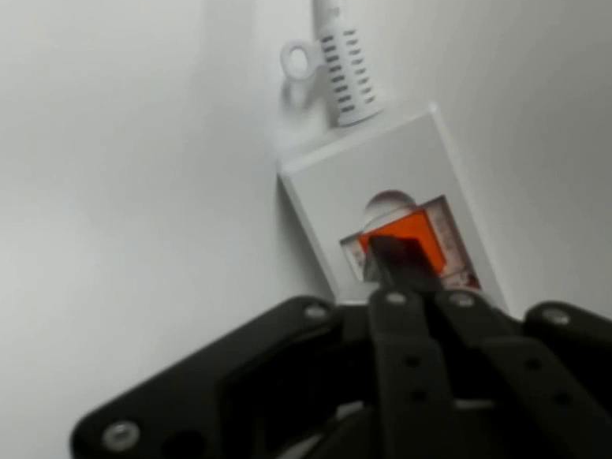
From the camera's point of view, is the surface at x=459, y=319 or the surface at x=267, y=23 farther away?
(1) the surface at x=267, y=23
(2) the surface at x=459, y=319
(1)
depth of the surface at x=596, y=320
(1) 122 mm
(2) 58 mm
(1)
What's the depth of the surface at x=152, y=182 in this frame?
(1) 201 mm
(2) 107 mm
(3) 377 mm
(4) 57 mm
(1)
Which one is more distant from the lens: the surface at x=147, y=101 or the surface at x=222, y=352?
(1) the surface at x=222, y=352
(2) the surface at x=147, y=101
(2)
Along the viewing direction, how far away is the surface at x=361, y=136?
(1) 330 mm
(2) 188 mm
(2)
